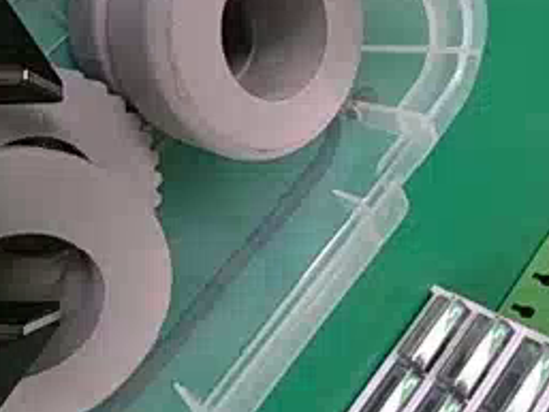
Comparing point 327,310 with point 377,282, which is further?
point 377,282

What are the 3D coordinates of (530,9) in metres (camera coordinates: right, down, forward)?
(0.254, -0.196, 0.462)

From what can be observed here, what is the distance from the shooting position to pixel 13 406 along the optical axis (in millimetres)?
145

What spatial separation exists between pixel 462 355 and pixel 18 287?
1.228 ft

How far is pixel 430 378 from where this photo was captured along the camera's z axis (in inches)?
16.61

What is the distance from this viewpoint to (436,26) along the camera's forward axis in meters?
0.185

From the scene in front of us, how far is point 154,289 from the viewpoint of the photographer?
0.163 meters

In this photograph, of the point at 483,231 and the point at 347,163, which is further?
the point at 483,231

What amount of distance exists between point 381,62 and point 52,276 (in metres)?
0.168

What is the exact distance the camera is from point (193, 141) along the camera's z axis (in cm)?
17.5

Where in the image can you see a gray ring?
(135, 295)

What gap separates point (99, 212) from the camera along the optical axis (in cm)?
14.8

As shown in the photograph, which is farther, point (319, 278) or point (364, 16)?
point (364, 16)

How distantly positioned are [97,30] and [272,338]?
13.8 cm

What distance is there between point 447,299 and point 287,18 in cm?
35.6

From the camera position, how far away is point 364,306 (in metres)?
0.426

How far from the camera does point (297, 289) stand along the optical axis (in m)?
0.169

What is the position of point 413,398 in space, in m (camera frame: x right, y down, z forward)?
(0.125, 0.174, 0.422)
